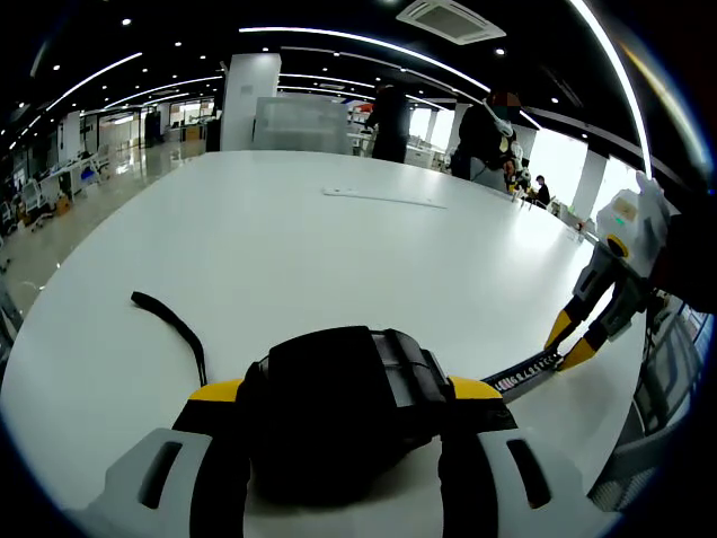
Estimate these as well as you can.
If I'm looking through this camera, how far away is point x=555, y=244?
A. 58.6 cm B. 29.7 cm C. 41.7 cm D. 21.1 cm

A.

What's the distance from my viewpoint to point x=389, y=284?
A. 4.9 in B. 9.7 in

B.

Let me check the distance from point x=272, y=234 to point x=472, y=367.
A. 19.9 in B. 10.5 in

B.

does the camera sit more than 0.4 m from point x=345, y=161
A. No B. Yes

B.

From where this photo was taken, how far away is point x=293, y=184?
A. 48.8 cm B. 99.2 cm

A.

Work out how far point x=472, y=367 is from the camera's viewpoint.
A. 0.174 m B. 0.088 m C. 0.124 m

A.

